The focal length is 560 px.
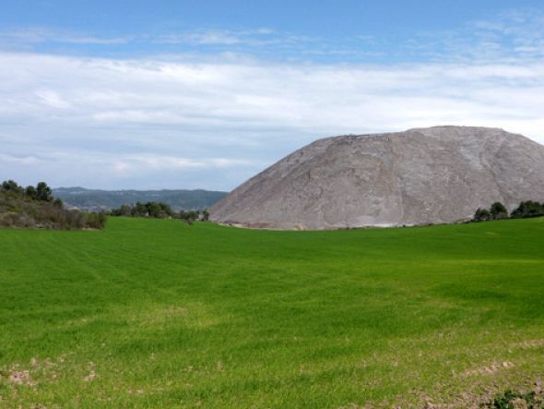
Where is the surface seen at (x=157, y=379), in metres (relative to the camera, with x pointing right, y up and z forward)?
(-2.52, -3.87, 12.70)

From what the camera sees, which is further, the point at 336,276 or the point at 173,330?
the point at 336,276

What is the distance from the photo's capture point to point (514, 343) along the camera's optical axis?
51.6 feet

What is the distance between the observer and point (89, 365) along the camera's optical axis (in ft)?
45.2

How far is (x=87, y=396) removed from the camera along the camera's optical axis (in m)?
11.6

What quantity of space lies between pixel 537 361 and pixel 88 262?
2899 centimetres

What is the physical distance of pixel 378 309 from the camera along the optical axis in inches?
814

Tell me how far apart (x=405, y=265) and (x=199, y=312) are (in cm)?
1964

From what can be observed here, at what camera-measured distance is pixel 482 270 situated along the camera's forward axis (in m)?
32.0

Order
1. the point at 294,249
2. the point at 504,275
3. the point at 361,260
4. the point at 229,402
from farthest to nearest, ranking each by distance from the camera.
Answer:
the point at 294,249 → the point at 361,260 → the point at 504,275 → the point at 229,402

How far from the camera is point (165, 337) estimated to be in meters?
16.6

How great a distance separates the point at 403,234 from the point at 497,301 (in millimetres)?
53783

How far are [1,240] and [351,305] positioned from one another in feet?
131

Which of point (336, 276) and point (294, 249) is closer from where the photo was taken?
point (336, 276)

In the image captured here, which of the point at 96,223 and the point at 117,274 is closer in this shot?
the point at 117,274

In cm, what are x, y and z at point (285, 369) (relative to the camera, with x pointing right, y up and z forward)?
(32, -390, 1338)

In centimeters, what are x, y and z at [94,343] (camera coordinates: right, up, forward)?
(-479, -378, 1572)

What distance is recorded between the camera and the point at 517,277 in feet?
93.4

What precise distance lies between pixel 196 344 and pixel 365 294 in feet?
33.6

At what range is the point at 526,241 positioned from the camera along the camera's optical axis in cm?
6081

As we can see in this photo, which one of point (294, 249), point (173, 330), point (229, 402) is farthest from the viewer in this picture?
point (294, 249)

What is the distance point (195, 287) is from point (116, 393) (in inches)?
572

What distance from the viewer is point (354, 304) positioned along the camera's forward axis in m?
21.8
